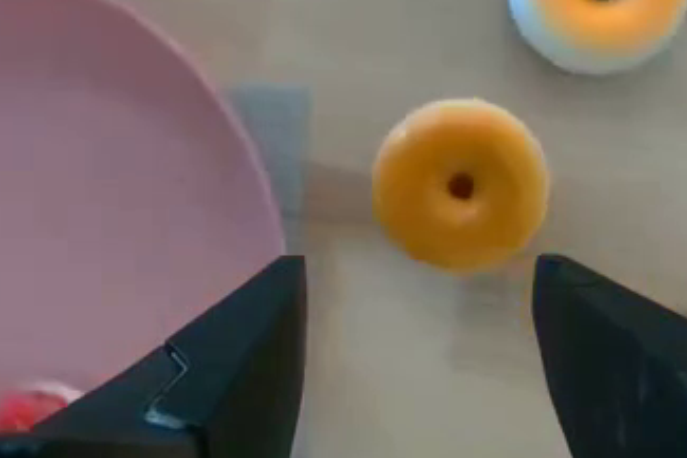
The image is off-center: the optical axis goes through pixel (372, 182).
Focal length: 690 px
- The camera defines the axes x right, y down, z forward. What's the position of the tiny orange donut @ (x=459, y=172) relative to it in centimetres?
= [2.6, -0.1, 19.5]
